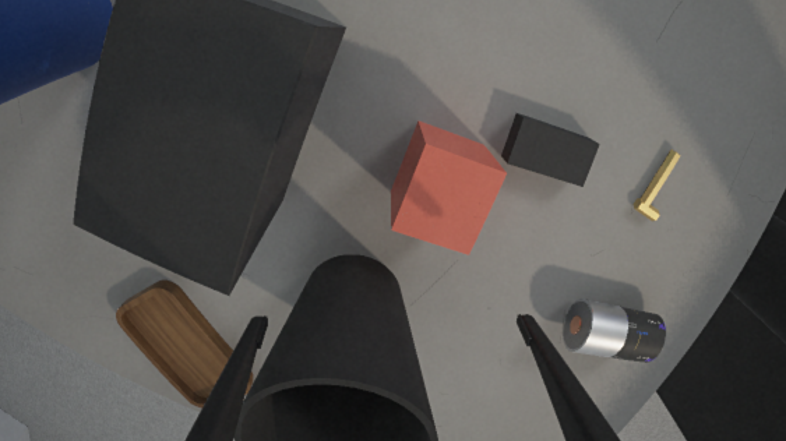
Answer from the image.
the cup @ [337, 420] vertical displacement from end effector boresight, wrist camera: 75 mm down
side shift to align with the cup @ [337, 420]: 26 mm to the left
horizontal and vertical fingertip correction for the battery @ [613, 331]: 132 mm to the right, then 54 mm down
left/right shift for the block @ [549, 150]: 81 mm to the right
forward distance from the fingertips along the gripper's axis to the battery @ [613, 331]: 49 mm
distance from fingertips to the box @ [197, 120]: 102 mm
the tray @ [176, 339] distance from viewpoint: 277 mm
estimated depth of the cup @ [337, 420]: 207 mm
